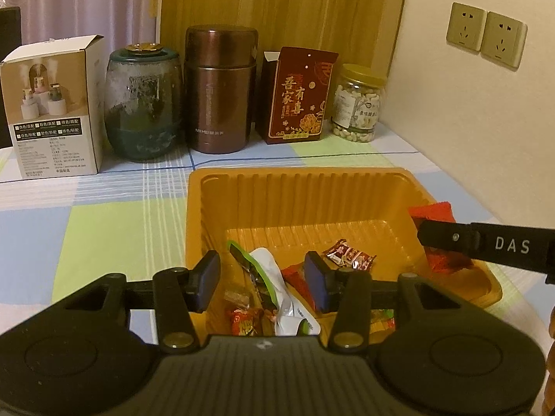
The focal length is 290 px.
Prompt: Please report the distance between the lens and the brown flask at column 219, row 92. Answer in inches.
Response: 15.8 in.

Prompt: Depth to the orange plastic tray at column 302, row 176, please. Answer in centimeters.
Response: 31.2 cm.

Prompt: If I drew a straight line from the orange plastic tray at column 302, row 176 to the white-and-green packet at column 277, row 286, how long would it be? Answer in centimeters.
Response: 12.7 cm.

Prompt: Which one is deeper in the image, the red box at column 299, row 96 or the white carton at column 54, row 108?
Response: The red box.

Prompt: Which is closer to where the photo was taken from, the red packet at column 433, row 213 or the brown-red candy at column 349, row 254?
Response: The red packet.

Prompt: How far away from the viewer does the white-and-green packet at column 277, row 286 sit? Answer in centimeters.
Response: 23.4 cm.

